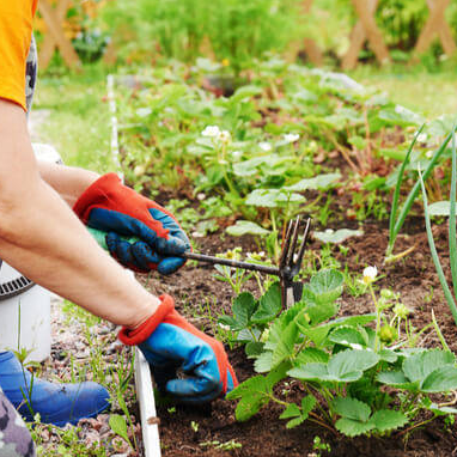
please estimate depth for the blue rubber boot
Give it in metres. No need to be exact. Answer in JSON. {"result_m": 2.0}
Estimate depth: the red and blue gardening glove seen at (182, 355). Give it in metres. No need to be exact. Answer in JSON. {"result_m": 1.8}
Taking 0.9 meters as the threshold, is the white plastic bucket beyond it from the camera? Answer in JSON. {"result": true}
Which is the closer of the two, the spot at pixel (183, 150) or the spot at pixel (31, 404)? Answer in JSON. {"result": "spot at pixel (31, 404)"}
